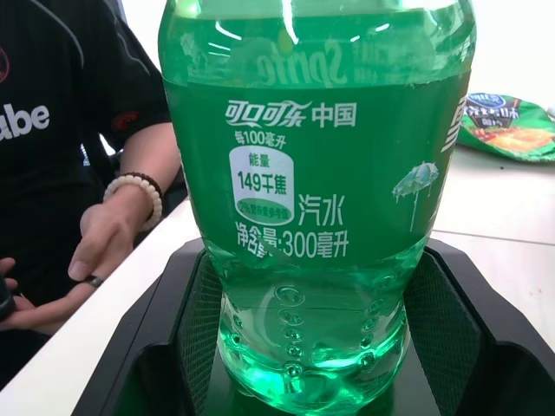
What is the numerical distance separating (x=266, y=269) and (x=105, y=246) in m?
0.357

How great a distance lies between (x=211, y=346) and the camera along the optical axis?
0.262ft

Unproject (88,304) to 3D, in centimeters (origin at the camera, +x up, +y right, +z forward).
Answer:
(-7.1, -13.9, 25.3)

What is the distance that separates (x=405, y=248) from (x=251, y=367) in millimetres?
50

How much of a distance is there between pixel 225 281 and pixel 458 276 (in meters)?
0.049

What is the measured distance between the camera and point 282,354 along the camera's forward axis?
8.2 centimetres

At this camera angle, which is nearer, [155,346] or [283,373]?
[155,346]

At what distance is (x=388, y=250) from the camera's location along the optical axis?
66 millimetres

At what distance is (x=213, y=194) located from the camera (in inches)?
2.48

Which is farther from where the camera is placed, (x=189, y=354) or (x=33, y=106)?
(x=33, y=106)

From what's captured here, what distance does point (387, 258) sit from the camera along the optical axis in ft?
0.222

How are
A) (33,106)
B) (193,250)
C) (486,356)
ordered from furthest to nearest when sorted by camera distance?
1. (33,106)
2. (193,250)
3. (486,356)

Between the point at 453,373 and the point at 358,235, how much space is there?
0.035 metres

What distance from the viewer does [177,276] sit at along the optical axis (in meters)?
0.075

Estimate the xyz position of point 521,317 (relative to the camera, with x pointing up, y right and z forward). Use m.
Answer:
(-0.020, 0.045, 0.062)

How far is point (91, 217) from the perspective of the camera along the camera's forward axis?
38.6cm

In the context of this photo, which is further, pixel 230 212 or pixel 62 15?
pixel 62 15

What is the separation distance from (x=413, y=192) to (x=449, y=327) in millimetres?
30

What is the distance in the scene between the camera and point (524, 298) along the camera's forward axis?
0.744 ft

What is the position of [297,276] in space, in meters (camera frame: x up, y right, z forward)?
(-0.013, 0.004, 0.068)

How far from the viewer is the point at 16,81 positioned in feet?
1.265

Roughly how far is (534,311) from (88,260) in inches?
15.28

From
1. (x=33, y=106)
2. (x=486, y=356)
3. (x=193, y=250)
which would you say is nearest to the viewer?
(x=486, y=356)
